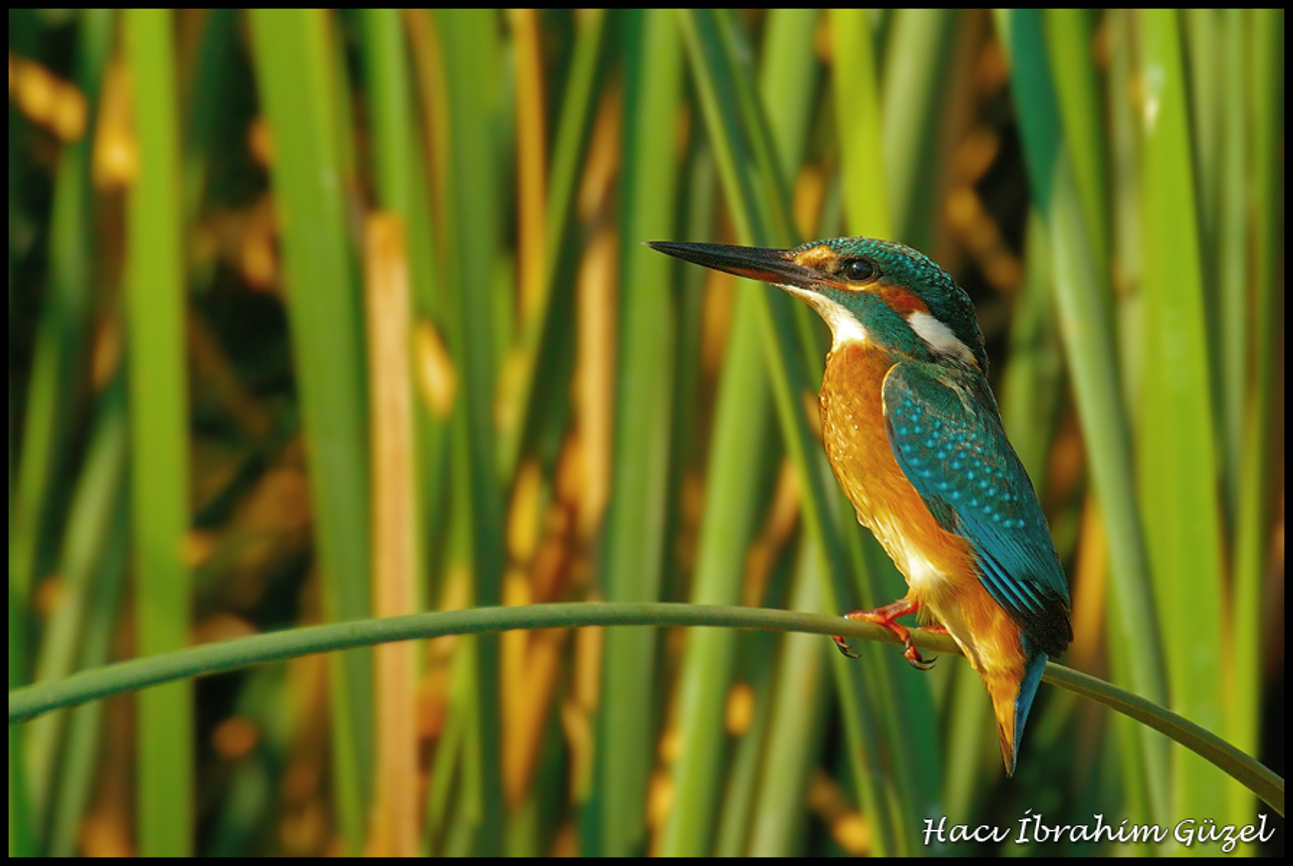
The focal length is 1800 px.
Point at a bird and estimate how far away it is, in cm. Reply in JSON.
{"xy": [924, 458], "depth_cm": 39.9}
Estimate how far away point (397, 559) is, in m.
0.48
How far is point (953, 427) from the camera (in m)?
0.40
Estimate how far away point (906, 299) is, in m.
0.42
